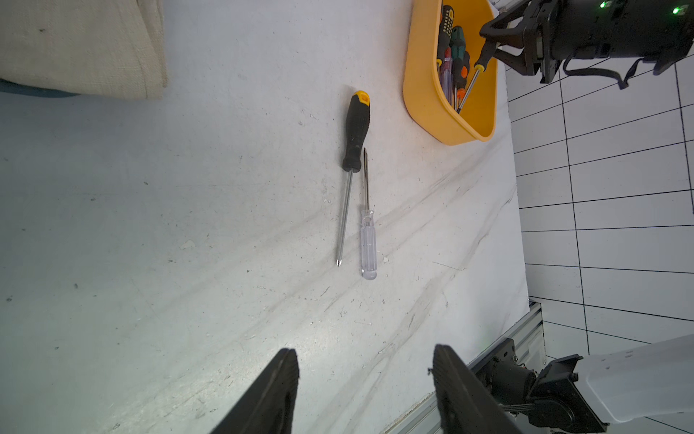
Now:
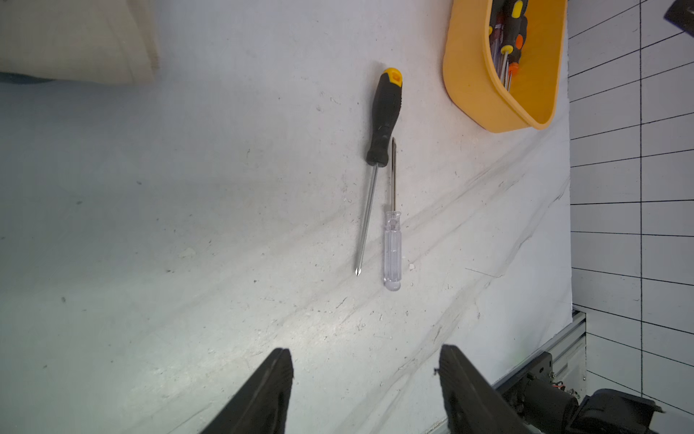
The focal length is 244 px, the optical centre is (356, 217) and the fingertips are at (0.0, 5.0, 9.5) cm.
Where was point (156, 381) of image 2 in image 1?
[159, 362]
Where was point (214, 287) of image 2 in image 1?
[212, 276]
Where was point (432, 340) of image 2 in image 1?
[406, 327]
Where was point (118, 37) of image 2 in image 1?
[140, 62]
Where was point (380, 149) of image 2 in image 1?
[353, 157]
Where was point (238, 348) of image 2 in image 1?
[234, 332]
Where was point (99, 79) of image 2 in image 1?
[119, 94]
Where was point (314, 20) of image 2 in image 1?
[294, 51]
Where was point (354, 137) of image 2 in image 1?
[331, 147]
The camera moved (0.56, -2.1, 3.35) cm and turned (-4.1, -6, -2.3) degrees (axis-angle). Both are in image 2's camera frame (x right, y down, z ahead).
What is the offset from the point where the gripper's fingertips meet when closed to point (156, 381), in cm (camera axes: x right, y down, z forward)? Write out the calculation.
In image 1: (159, 362)
Lens distortion: small
With the camera's turn undone = (159, 362) rotated by (4.1, 6, 2.3) degrees = (199, 323)
Disparity in y = 323 - 381 = -58 px
Pixels from centre = 323 - 217 = 106 px
Depth = (focal length × move down - pixels from centre × move ahead) / disparity = (244 × (-2.1) - 106 × 3.35) / (-58) = (-512.4 - 355.1) / (-58) = -867.5 / (-58) = 15.0 cm
Right of the camera ≈ -12.4 cm
Down from the camera ≈ 9.5 cm
From the fingertips = (right, down, depth) - fingertips = (-12.4, 9.5, 15.0) - (0.0, 5.0, 9.5) = (-12.4, 4.5, 5.5) cm
Would the fingertips close on that exact spot? no
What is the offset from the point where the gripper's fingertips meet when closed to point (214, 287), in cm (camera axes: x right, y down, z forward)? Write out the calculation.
In image 1: (212, 276)
Lens distortion: small
With the camera's turn undone = (212, 276) rotated by (4.1, 6, 2.3) degrees = (244, 250)
Disparity in y = 250 - 287 = -37 px
Pixels from centre = 250 - 217 = 33 px
Depth = (focal length × move down - pixels from centre × move ahead) / disparity = (244 × (-2.1) - 33 × 3.35) / (-37) = (-512.4 - 110.55) / (-37) = -622.95 / (-37) = 16.8 cm
Right of the camera ≈ -9.8 cm
Down from the camera ≈ 4.5 cm
From the fingertips = (right, down, depth) - fingertips = (-9.8, 4.5, 16.8) - (0.0, 5.0, 9.5) = (-9.8, -0.5, 7.3) cm
Would the fingertips close on that exact spot? no
